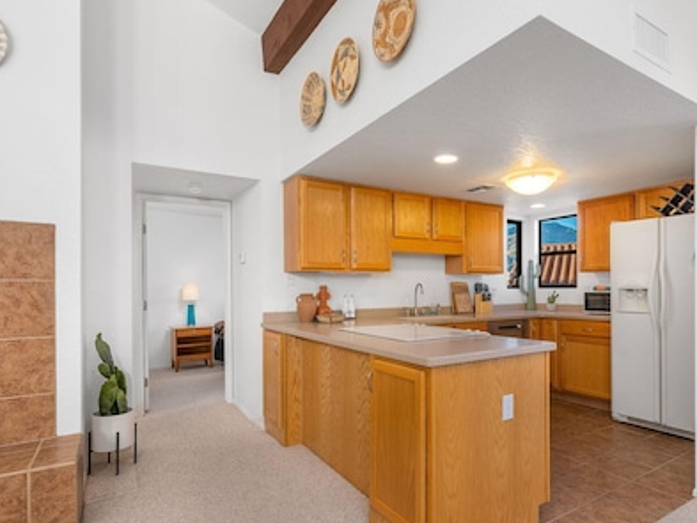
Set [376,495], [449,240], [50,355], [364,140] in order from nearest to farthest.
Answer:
1. [376,495]
2. [50,355]
3. [364,140]
4. [449,240]

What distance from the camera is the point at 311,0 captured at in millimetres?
2974

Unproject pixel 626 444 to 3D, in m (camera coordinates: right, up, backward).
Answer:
(2.08, -1.36, -2.92)

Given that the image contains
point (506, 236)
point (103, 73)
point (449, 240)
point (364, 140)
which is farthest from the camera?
point (506, 236)

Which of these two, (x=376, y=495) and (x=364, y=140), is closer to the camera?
(x=376, y=495)

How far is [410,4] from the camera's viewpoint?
2.12m

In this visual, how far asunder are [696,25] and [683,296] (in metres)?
1.85

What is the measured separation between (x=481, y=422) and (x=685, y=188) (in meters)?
3.05

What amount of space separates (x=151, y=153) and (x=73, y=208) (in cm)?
103

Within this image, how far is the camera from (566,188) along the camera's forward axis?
3993 millimetres

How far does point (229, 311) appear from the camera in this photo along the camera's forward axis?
4482mm

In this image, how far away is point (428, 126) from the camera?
8.23 feet

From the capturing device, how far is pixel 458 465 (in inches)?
66.3

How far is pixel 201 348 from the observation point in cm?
657

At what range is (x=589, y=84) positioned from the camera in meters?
1.96

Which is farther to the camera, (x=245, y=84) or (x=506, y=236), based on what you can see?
(x=506, y=236)

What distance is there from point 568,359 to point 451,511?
119 inches

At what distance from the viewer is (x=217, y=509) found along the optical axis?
2.26m

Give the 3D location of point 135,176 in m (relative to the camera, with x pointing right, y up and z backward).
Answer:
(-1.63, 0.64, -3.63)

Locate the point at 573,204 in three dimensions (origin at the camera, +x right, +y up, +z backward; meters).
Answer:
(2.66, 0.65, -4.90)

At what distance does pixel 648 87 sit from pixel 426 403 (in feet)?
5.83

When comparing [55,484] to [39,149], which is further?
[39,149]

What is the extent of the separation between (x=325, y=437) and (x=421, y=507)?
122cm
